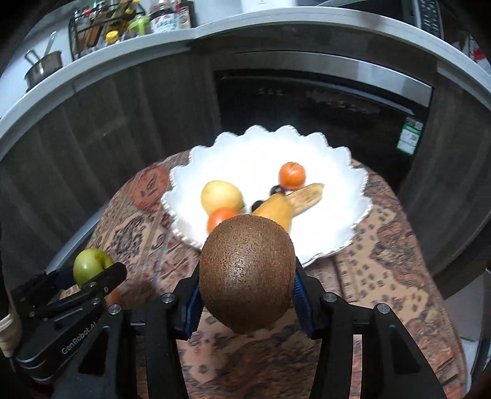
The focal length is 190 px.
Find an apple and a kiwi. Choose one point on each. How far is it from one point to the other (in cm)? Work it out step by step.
Apple: at (91, 261), depth ≈ 11.9 cm
Kiwi: at (248, 254), depth ≈ 8.1 cm
Offset across the image ≈ 13.9 cm
Depth offset = 11.9 − 8.1 = 3.8 cm
Straight-line distance = √(offset across the image² + depth offset²) = √(13.9² + 3.8²) = 14.4 cm
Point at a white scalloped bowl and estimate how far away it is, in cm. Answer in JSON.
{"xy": [249, 161], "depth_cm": 34.3}
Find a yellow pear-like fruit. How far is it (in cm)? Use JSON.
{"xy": [276, 208], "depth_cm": 22.3}
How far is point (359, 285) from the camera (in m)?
0.193
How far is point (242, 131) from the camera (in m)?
0.587
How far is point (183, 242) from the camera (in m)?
0.264
